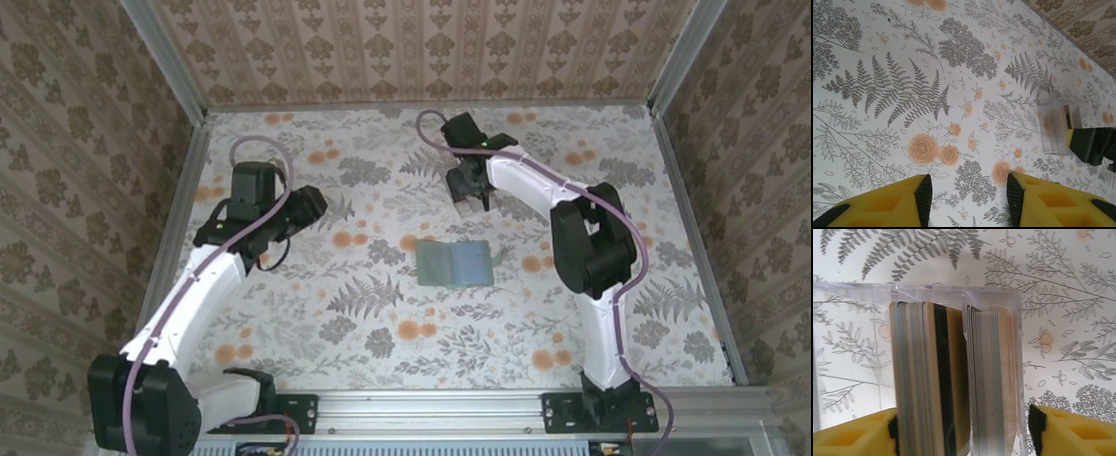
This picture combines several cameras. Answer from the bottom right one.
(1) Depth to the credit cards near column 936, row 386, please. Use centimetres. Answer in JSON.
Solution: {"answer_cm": 7.7}
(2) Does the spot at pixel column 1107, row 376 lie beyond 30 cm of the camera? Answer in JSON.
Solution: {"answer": false}
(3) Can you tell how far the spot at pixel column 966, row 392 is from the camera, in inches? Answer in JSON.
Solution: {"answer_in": 3.9}
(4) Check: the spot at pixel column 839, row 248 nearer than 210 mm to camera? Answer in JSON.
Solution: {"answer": true}
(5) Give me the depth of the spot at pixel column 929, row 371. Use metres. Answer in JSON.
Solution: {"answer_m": 0.076}
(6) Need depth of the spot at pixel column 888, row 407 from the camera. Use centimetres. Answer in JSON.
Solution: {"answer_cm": 14.2}
